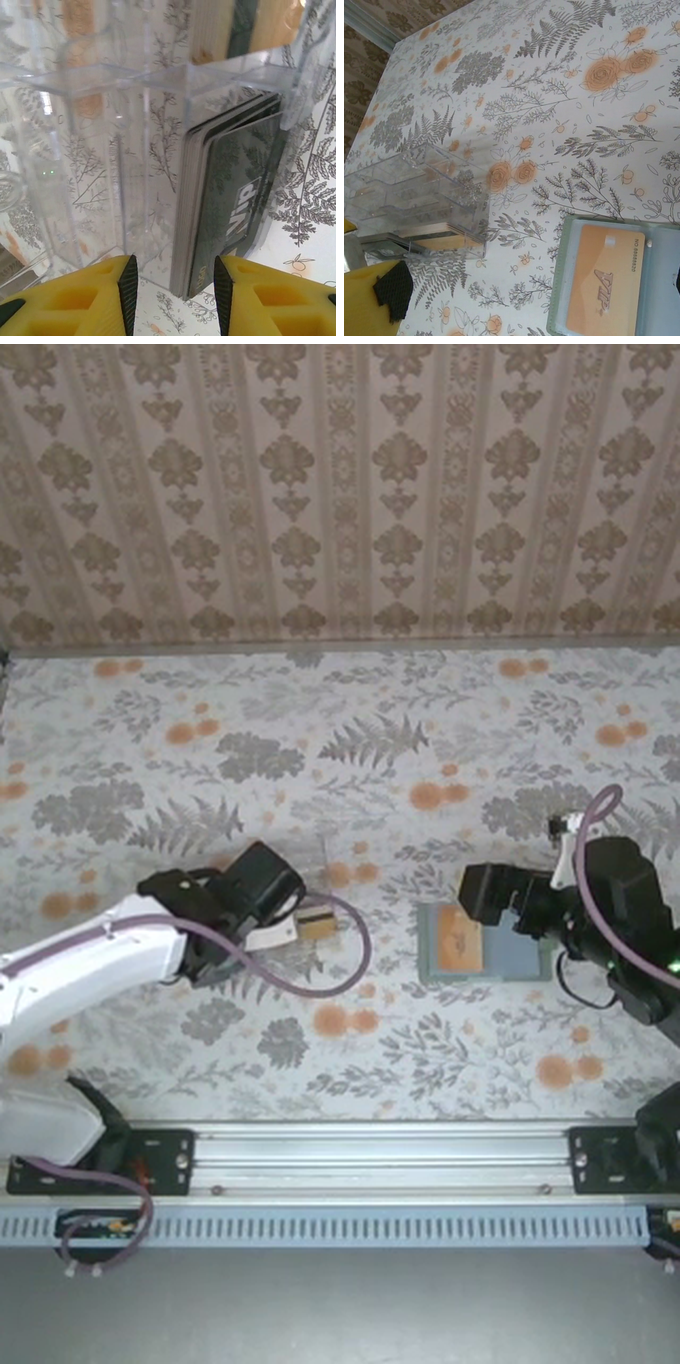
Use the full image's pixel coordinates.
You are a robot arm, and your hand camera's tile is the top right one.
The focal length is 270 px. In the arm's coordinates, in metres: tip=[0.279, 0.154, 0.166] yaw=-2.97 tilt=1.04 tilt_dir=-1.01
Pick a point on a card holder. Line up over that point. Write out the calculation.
Card holder: pixel (663, 280)
Where the gripper would land: (649, 290)
Offset right in the picture ≈ 0.011 m
Offset up in the picture ≈ 0.006 m
Picture right, in the arm's axes = (cos(yaw), sin(yaw)) = (cos(-2.97), sin(-2.97)) = (-0.985, -0.171)
Picture up, in the arm's axes = (-sin(yaw), cos(yaw)) = (0.171, -0.985)
Move = offset right × picture right + offset up × picture up = 0.011 × (-0.985, -0.171) + 0.006 × (0.171, -0.985) = (-0.010, -0.008) m
Target = tip + move = (0.279, 0.154) + (-0.010, -0.008) = (0.269, 0.146) m
Distance to move = √((-0.010)² + (-0.008)²) = 0.013 m
Already lined up (within 0.02 m)? 0.013 < 0.02, so yes
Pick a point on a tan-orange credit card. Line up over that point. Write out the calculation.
Tan-orange credit card: pixel (606, 287)
Where the gripper would land: (649, 290)
Offset right in the picture ≈ -0.032 m
Offset up in the picture ≈ 0.003 m
Picture right, in the arm's axes = (cos(yaw), sin(yaw)) = (cos(-2.97), sin(-2.97)) = (-0.985, -0.171)
Picture up, in the arm's axes = (-sin(yaw), cos(yaw)) = (0.171, -0.985)
Move = offset right × picture right + offset up × picture up = -0.032 × (-0.985, -0.171) + 0.003 × (0.171, -0.985) = (0.032, 0.003) m
Target = tip + move = (0.279, 0.154) + (0.032, 0.003) = (0.311, 0.157) m
Distance to move = √(0.032² + 0.003²) = 0.032 m
Already lined up (within 0.02 m)? 0.032 ≥ 0.02, so no
